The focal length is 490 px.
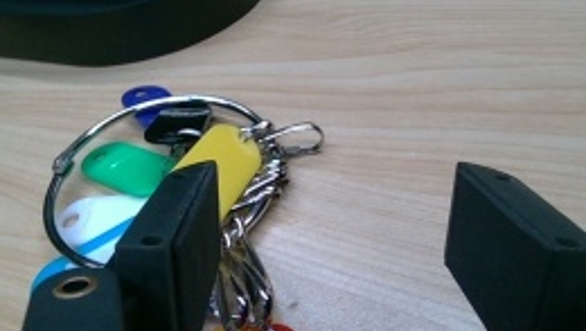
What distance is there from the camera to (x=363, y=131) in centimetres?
19.0

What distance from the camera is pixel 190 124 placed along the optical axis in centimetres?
18.0

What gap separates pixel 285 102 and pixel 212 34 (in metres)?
0.07

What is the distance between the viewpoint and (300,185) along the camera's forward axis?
0.572ft

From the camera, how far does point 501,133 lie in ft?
0.58

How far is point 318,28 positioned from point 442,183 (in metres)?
0.12

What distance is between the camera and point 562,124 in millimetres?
177

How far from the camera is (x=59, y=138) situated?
0.22m

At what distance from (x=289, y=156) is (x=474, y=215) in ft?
0.34

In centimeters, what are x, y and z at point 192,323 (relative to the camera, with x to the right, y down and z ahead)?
(-1.6, 2.5, 7.7)

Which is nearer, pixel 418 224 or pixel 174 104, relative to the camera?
pixel 418 224

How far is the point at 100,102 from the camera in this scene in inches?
9.13

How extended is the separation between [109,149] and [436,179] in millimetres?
128

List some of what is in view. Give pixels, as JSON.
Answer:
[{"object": "tags", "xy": [217, 167]}]

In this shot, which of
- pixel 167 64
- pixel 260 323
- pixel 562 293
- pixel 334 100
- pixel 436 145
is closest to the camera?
pixel 562 293

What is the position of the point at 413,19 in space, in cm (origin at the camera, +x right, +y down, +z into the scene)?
(5.9, -7.2, 24.3)

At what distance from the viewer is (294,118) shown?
0.20m

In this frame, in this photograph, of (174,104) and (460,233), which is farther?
(174,104)
